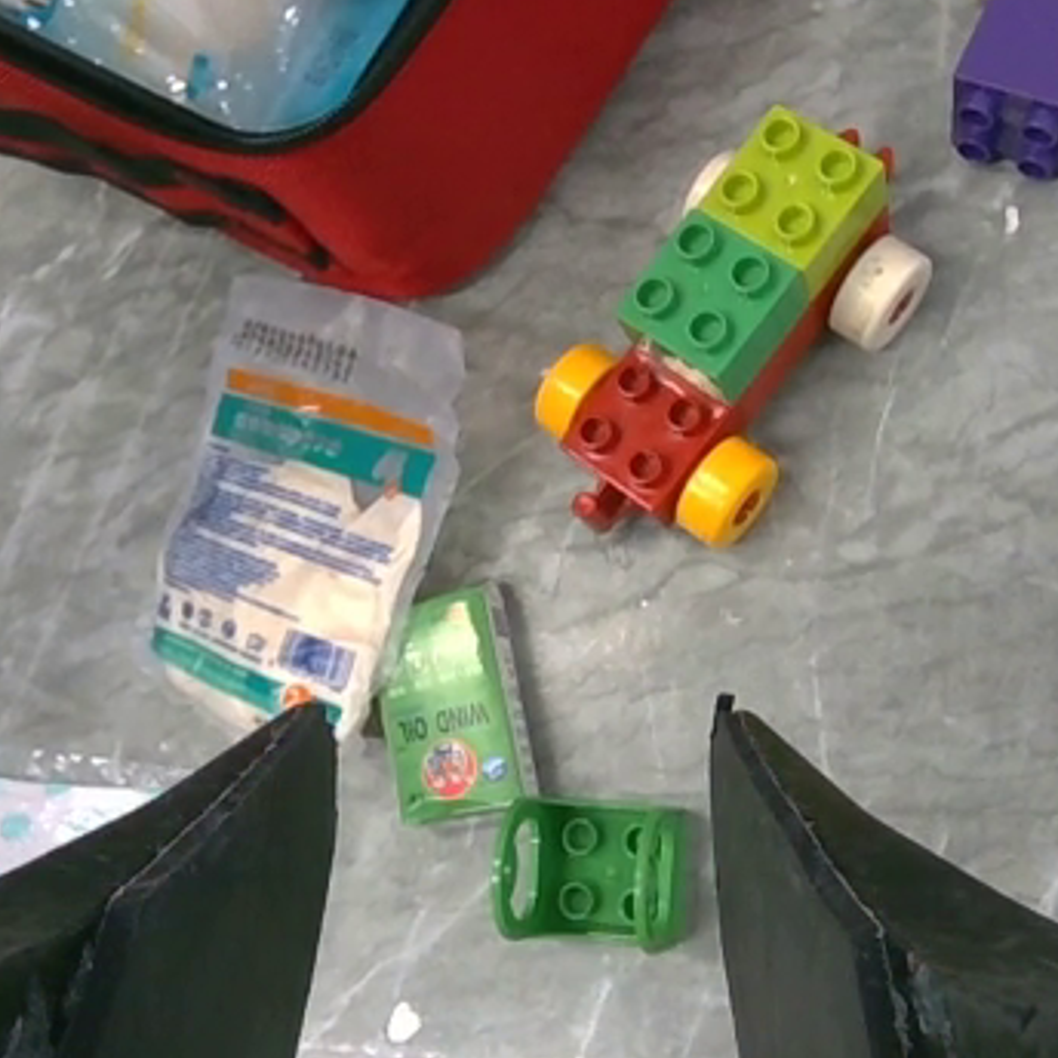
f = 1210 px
Query: If I put my fingers on the right side of the purple brick located at (1041, 53), from the camera's view, are they between the purple brick located at (1041, 53) and the brick toy car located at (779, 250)?
Result: no
Query: Suppose someone exchanges the positions of the brick toy car and the purple brick located at (1041, 53); where would the purple brick located at (1041, 53) sit relative to the brick toy car in the photo, left or right?
Result: left
Query: Viewed upside down, would the purple brick located at (1041, 53) look lower in the photo than the green brick located at (711, 299)?
Result: yes
Query: In an upside-down mirrored copy of this picture, flipped only top to bottom, which half holds the green brick located at (711, 299): left or right?
Result: right
Query: Which has less clearance from the photo's top edge, the green brick located at (711, 299) or the purple brick located at (1041, 53)?
Result: the purple brick
Query: Going by the picture, should the green brick located at (711, 299) be shifted right or left to make it more off-centre?
Result: right
